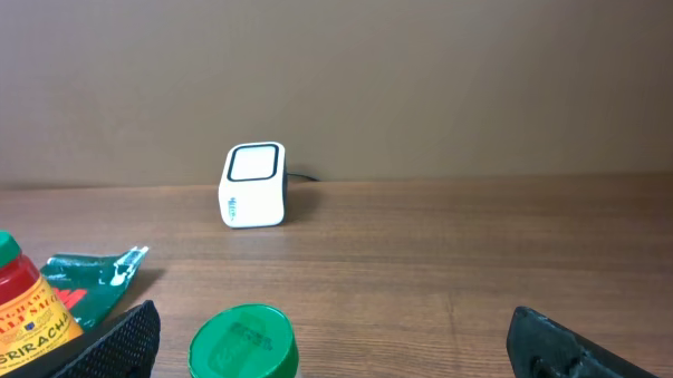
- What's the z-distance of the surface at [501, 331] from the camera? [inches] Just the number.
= 12.6
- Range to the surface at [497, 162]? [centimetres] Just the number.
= 60.5
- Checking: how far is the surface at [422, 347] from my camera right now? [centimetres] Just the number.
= 31.0
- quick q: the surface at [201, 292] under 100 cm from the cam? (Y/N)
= Y
